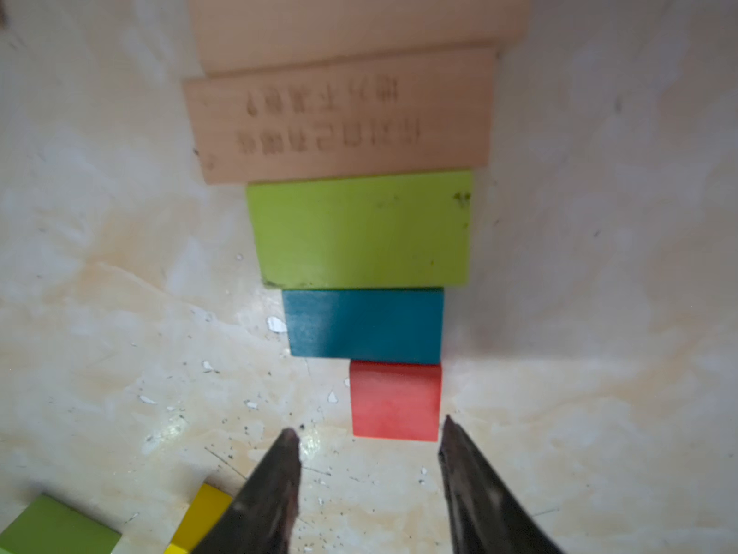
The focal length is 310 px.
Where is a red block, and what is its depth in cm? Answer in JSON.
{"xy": [396, 400], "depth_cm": 10.6}
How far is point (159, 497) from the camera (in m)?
0.166
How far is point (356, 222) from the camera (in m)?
0.085
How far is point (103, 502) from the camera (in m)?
0.173
